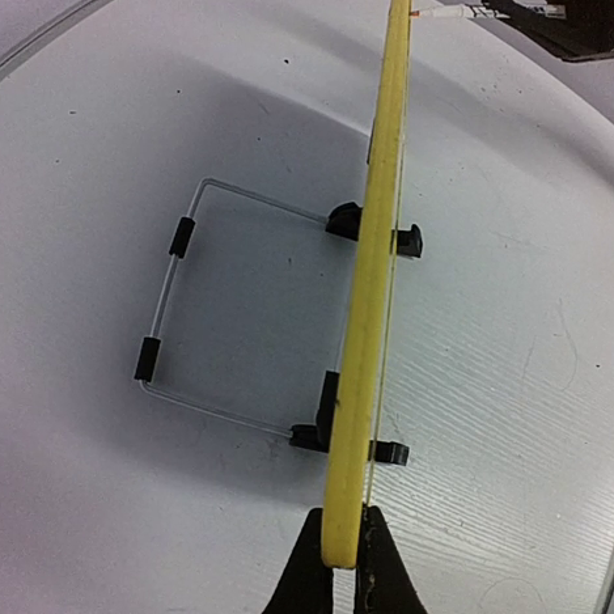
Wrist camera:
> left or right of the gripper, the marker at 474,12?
right
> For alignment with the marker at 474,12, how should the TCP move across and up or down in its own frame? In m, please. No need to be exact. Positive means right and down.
[0.08, -0.15]
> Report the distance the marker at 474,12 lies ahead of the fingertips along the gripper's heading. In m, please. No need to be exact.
0.23
